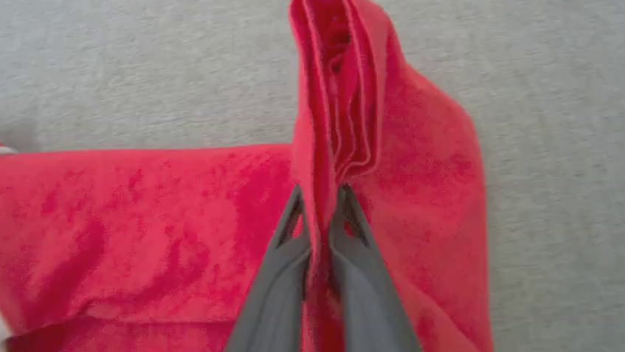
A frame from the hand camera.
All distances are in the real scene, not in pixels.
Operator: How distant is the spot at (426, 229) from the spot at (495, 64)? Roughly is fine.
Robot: 0.10 m
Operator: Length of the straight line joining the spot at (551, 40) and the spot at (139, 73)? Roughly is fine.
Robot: 0.22 m
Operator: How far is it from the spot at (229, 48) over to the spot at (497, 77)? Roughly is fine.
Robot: 0.14 m
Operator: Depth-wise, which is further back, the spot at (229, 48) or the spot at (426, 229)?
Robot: The spot at (229, 48)
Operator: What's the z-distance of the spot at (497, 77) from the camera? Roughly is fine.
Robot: 0.17 m
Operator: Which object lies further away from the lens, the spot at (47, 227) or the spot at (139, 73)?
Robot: The spot at (139, 73)
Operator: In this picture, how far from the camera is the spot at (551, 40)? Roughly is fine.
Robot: 0.18 m
